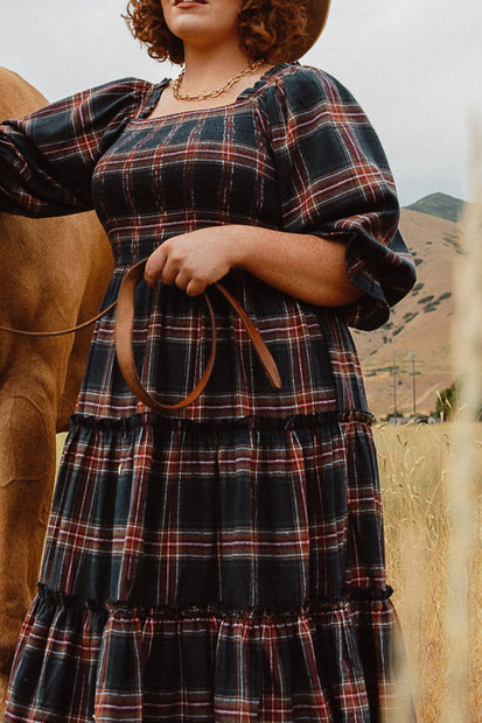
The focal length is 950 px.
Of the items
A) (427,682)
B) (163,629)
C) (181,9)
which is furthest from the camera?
(427,682)

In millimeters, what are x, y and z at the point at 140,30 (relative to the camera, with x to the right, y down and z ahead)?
(-252, -817, 2427)

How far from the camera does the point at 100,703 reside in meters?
1.67

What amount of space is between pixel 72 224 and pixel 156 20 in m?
0.65

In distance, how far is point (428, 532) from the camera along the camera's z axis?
15.9 ft

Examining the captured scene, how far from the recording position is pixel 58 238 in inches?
105

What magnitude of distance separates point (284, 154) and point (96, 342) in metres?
0.56

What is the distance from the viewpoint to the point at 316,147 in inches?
78.0

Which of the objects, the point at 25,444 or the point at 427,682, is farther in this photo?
the point at 427,682

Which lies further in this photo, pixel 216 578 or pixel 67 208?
pixel 67 208

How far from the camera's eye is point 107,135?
89.2 inches

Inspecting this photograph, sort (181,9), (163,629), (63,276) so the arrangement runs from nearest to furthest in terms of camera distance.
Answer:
(163,629) < (181,9) < (63,276)

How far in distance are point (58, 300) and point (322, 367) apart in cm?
96

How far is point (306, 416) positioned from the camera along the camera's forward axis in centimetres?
190

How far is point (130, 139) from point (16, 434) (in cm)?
82

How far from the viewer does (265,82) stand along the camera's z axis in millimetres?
2111

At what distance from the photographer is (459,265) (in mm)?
519

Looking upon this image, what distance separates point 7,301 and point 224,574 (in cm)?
108

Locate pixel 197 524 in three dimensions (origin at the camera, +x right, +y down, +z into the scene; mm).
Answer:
(-83, 313, 1807)

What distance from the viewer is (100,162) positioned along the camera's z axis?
2108 mm

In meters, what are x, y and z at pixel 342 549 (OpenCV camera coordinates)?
(0.20, 0.37, 1.88)

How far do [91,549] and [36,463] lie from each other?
0.65m

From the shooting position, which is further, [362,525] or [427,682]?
[427,682]
